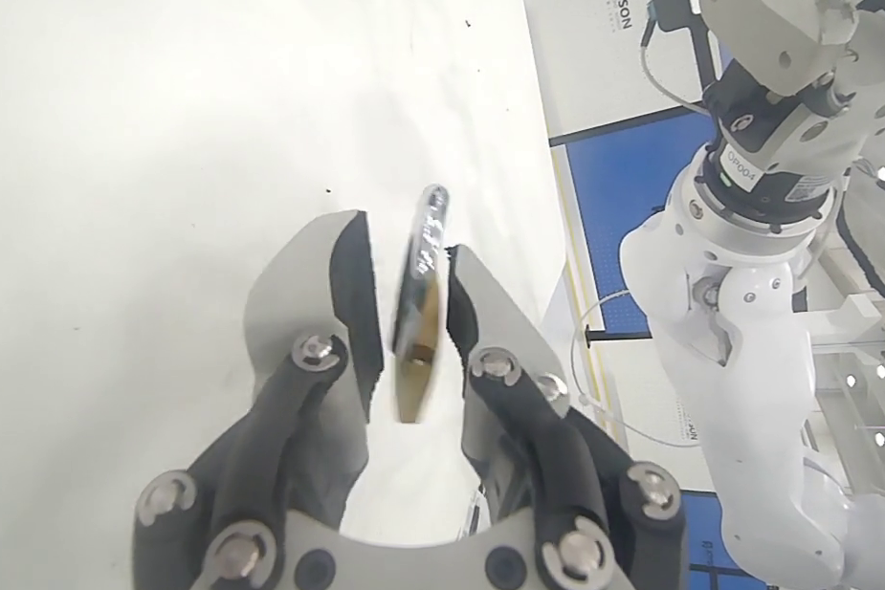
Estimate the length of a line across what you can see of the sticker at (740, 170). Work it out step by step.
Actual size ≈ 2.3 cm
Edge pixels: (721, 154), (756, 184)
Size in pixels = √((756 − 721)² + (184 − 154)²) = 46 px
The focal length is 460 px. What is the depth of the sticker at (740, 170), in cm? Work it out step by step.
Distance = focal length × actual size ÷ size in pixels = 460 × 2.3 ÷ 46 = 23.0 cm
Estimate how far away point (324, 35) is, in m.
0.213
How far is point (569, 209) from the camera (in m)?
3.301
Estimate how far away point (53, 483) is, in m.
0.103
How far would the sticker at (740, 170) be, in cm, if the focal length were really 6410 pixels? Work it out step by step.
Distance = focal length × actual size ÷ size in pixels = 6410 × 2.3 ÷ 46 = 320.5 cm
